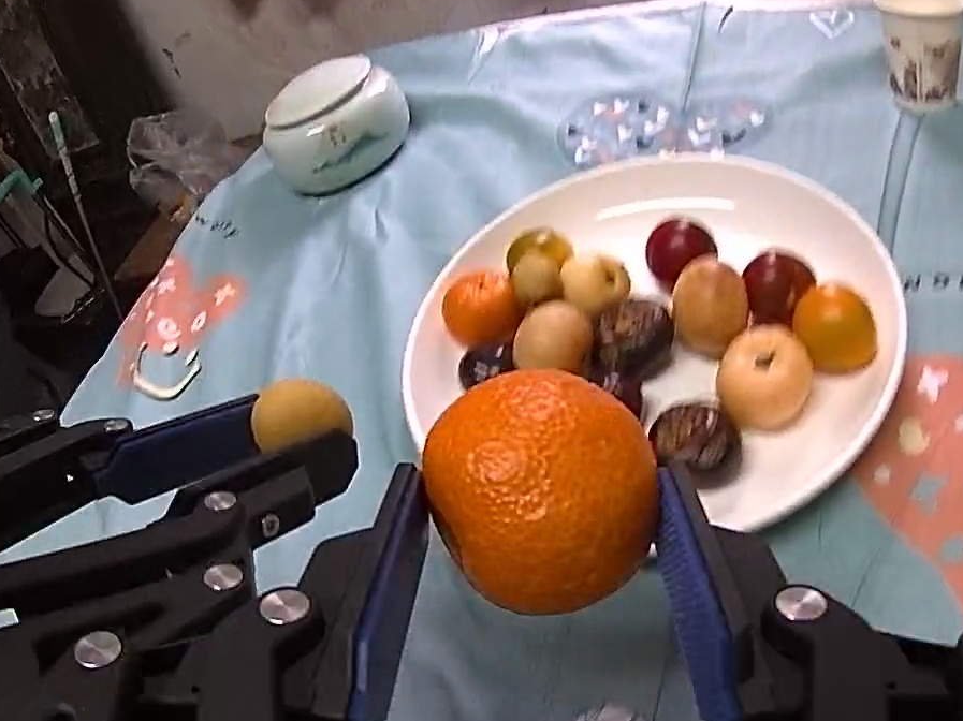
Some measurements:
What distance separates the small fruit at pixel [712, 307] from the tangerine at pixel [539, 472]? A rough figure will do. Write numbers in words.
twenty-one centimetres

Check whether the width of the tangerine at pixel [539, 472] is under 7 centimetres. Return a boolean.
true

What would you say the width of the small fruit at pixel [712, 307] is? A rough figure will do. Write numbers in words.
four centimetres

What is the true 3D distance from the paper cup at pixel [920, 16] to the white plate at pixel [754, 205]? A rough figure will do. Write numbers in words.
nineteen centimetres

